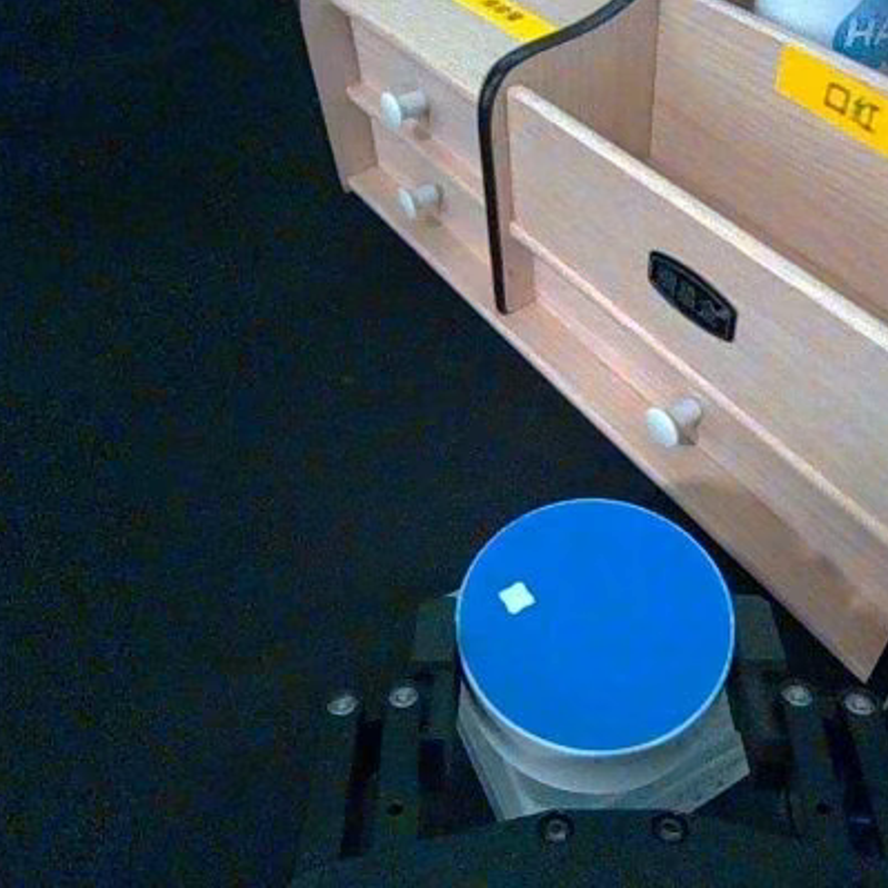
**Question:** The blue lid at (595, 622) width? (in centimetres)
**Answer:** 4.6

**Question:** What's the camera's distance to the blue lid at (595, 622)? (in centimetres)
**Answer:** 14.6

